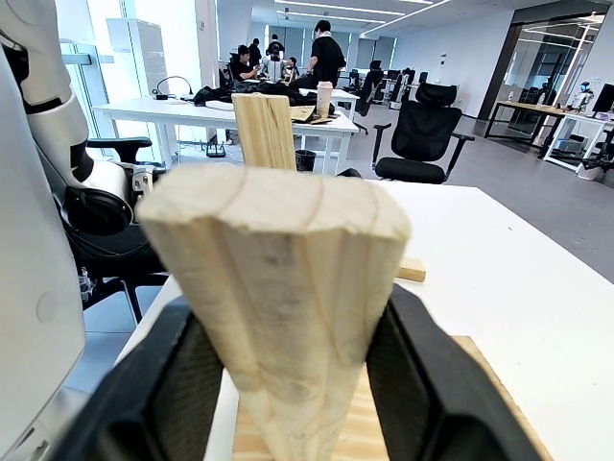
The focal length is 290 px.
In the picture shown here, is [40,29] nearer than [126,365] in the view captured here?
No

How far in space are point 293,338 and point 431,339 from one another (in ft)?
0.100

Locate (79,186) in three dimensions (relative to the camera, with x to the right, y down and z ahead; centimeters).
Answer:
(-23.1, -7.3, 30.4)

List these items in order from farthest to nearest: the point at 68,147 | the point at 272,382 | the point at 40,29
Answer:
1. the point at 68,147
2. the point at 40,29
3. the point at 272,382

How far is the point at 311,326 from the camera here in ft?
0.219

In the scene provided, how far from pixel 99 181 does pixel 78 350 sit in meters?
0.187

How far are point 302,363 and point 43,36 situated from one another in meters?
0.300

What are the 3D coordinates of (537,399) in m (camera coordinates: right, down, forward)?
(0.200, 0.120, 0.245)

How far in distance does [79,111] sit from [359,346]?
346 mm

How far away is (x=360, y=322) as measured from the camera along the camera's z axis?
0.069 meters

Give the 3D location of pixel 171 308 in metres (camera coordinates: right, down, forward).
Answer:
(-0.032, 0.013, 0.072)

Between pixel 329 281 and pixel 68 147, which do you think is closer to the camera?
pixel 329 281

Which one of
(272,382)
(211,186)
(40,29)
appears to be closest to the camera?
(211,186)

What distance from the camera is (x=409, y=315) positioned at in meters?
0.067

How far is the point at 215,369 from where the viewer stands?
0.253ft

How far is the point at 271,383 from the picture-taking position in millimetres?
82

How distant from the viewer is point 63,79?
0.246 meters

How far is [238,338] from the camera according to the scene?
0.071m

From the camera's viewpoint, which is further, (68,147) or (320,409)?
(68,147)

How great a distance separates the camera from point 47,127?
252 millimetres

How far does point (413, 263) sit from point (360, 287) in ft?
1.133

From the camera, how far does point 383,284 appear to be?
0.064 meters
